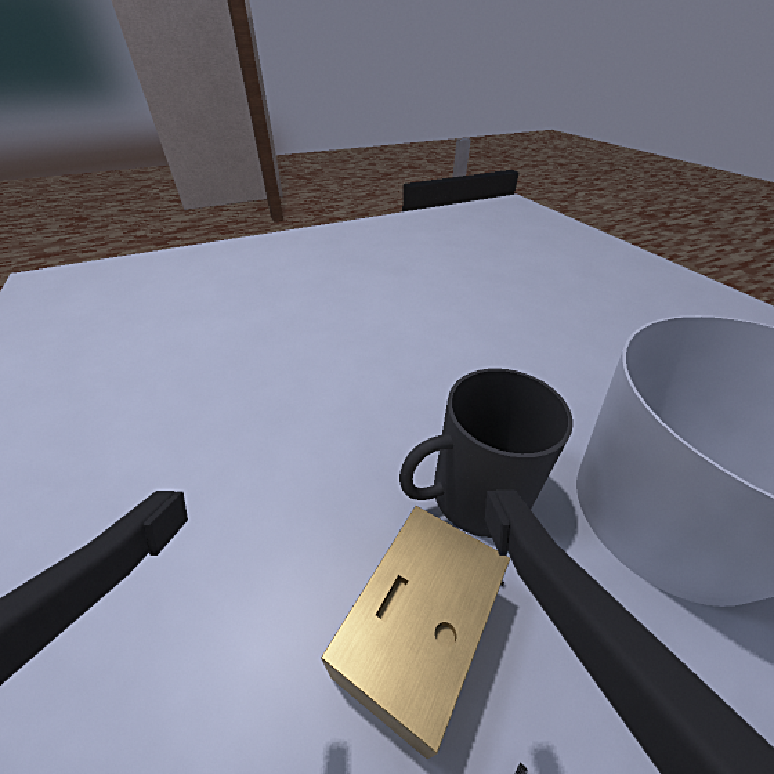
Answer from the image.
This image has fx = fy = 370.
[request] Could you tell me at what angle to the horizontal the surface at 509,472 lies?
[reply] about 90°
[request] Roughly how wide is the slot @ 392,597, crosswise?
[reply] about 0.7 cm
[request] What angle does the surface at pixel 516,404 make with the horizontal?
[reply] about 90°
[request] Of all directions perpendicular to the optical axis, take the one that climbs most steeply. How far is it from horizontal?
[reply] about 47°
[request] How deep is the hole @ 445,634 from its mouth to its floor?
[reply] about 0.7 cm
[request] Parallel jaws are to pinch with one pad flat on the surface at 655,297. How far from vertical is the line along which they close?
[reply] about 0°
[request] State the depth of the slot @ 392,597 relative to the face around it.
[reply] about 0.9 cm
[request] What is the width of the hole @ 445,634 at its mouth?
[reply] about 1.2 cm
